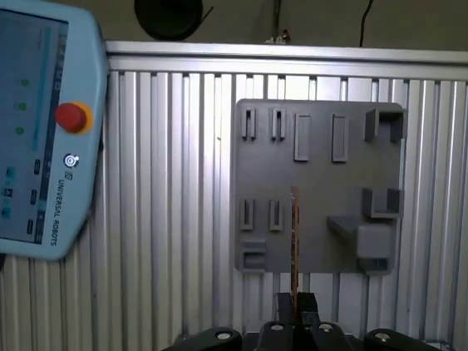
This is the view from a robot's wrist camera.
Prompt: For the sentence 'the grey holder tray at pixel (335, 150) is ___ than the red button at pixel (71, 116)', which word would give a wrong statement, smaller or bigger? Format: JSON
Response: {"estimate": "smaller"}

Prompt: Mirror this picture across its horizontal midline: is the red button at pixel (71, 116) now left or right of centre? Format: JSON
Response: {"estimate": "left"}

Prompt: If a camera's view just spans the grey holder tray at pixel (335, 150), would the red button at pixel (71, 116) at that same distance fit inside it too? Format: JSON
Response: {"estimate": "yes"}

